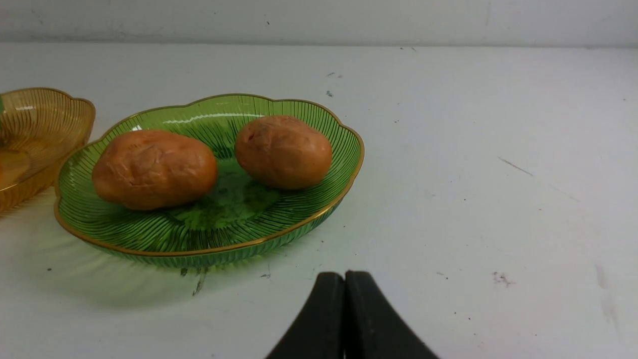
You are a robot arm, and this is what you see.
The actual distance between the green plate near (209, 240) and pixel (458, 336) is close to 0.20 m.
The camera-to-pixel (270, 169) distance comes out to 0.38 m.
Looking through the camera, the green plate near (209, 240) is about 0.36 m away.
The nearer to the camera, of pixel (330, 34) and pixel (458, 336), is pixel (458, 336).
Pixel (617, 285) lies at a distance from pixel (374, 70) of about 0.43 m.
